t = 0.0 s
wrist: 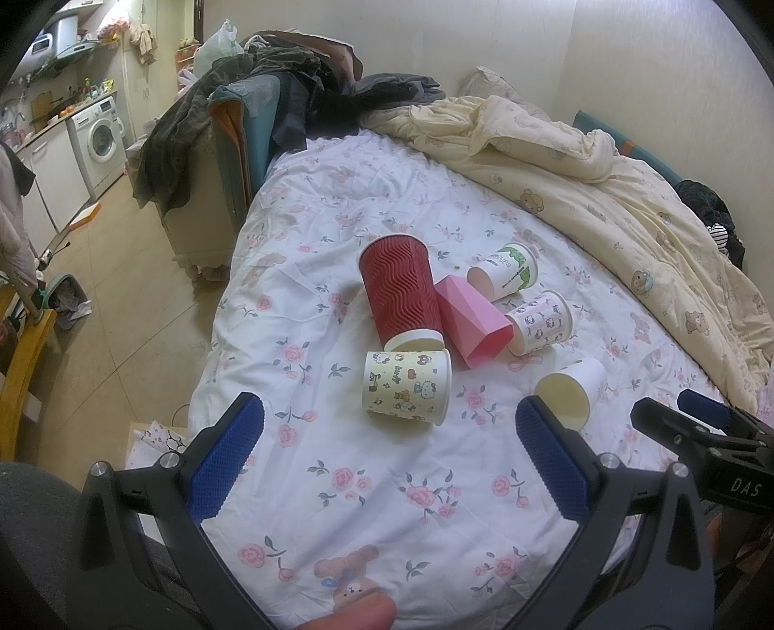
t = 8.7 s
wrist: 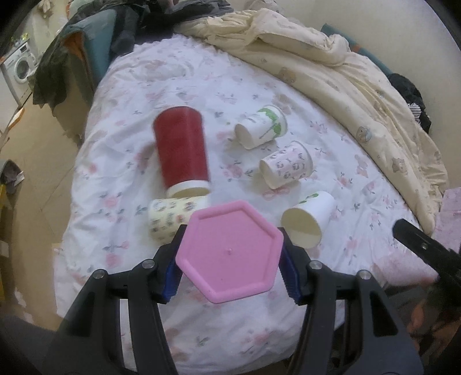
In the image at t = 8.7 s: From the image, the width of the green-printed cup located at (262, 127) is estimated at 0.06 meters.
